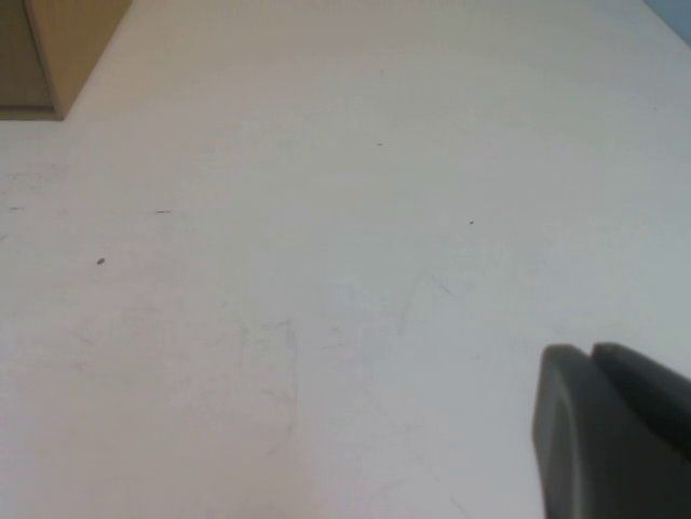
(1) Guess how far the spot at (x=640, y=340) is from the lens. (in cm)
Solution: The depth is 29.4 centimetres.
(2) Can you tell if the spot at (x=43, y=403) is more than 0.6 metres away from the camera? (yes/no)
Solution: no
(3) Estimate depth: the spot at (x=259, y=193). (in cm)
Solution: Its depth is about 37.3 centimetres.
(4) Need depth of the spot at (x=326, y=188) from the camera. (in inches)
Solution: Looks like 14.8 inches.
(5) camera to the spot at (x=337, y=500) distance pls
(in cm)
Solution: It's 23.5 centimetres away.
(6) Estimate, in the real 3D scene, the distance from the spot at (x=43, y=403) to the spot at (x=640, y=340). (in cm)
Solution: My estimate is 25.6 centimetres.
